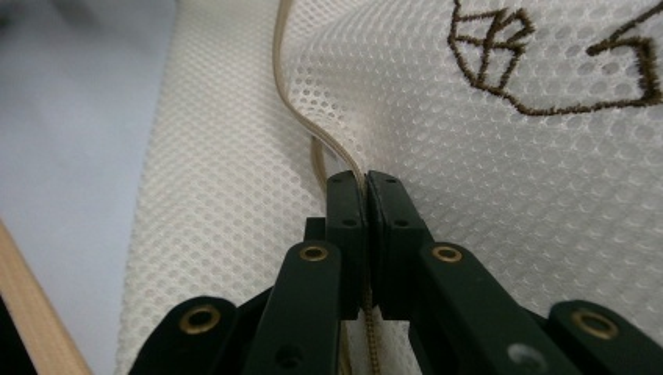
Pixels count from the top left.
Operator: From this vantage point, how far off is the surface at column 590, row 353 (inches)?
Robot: roughly 2 inches
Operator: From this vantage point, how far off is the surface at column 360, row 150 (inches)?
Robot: roughly 5 inches
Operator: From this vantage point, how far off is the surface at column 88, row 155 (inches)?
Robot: roughly 6 inches
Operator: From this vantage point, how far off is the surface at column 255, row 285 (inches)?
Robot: roughly 4 inches
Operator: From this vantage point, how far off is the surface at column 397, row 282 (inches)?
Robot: roughly 3 inches
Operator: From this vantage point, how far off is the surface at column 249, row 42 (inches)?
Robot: roughly 7 inches
